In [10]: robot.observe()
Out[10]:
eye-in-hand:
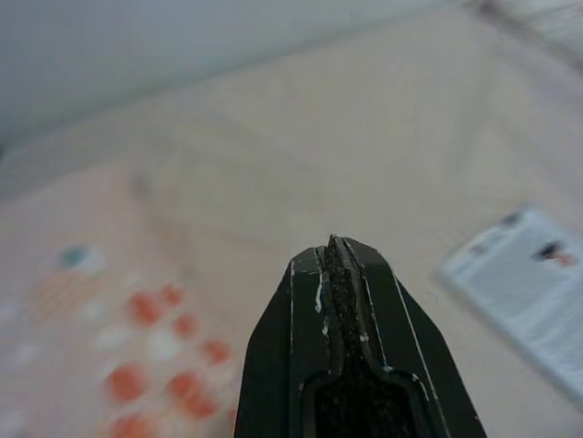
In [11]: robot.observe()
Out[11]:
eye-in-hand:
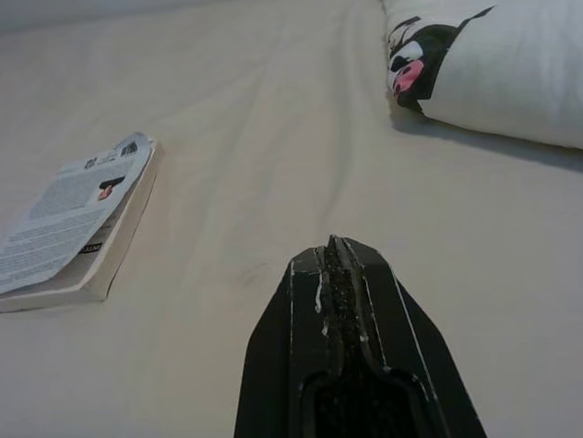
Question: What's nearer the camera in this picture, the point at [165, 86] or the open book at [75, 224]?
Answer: The open book at [75, 224]

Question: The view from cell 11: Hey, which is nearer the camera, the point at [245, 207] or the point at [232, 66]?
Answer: The point at [245, 207]

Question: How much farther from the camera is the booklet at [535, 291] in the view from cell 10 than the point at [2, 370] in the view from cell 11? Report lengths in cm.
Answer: 12 centimeters

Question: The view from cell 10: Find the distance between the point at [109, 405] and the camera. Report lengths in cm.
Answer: 26 centimeters

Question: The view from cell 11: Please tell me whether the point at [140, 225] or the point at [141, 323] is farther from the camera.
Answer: The point at [140, 225]

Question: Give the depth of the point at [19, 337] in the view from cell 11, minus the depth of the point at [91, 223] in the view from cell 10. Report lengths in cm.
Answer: -13 centimeters

